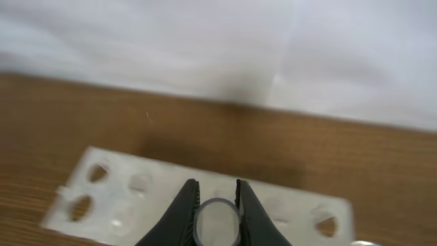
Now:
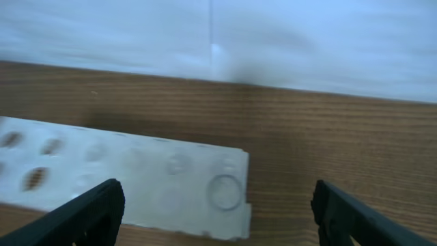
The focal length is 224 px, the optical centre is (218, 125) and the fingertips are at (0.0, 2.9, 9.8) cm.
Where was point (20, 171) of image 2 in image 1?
[111, 211]
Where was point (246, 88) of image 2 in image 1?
[302, 116]
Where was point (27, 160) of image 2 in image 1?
[116, 198]
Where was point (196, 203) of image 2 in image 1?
out of view
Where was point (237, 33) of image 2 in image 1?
[307, 62]
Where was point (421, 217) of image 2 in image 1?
out of view
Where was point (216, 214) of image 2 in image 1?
out of view
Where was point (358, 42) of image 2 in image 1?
out of view
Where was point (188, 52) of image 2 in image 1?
[248, 79]
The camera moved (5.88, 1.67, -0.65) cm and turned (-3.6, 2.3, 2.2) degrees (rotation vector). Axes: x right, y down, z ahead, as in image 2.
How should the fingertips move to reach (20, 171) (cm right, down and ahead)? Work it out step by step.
Same point in image 1: (111, 211)
Lens distortion: small
With the camera's turn undone = (111, 211) rotated by (3.6, -2.3, -2.2) degrees = (105, 201)
Shift in x = 105 − 20 = 85 px
Pixels from centre = 105 − 218 = -113 px
Depth = (focal length × move right − pixels from centre × move ahead) ÷ shift = (224 × 5.88 − (-113) × (-0.65)) ÷ 85 = (1317.12 − 73.45) ÷ 85 = 1243.67 ÷ 85 = 14.6 cm
Right of the camera ≈ -13.1 cm
Down from the camera ≈ 3.1 cm
Offset = (right, down, depth) − fingertips = (-13.1, 3.1, 14.6) − (0.0, 2.9, 9.8) = (-13.1, 0.2, 4.8) cm
If I closed now, would that point be between the fingertips? no
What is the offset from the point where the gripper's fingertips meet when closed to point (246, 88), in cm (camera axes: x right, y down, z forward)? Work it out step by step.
Same point in image 1: (302, 116)
Lens distortion: small
With the camera's turn undone = (302, 116) rotated by (3.6, -2.3, -2.2) degrees = (292, 99)
Shift in x = 292 − 246 = 46 px
Pixels from centre = 292 − 218 = 74 px
Depth = (focal length × move right − pixels from centre × move ahead) ÷ shift = (224 × 5.88 − 74 × (-0.65)) ÷ 46 = (1317.12 − (-48.1)) ÷ 46 = 1365.22 ÷ 46 = 29.7 cm
Right of the camera = (x − centre x) × depth ÷ focal length = (246 − 218) × 29.7 ÷ 224 = 3.7 cm
Down from the camera = (y − centre y) × depth ÷ focal length = (88 − 125) × 29.7 ÷ 224 = -4.9 cm
Offset = (right, down, depth) − fingertips = (3.7, -4.9, 29.7) − (0.0, 2.9, 9.8) = (3.7, -7.8, 19.9) cm
If I closed now, would that point be between the fingertips? no
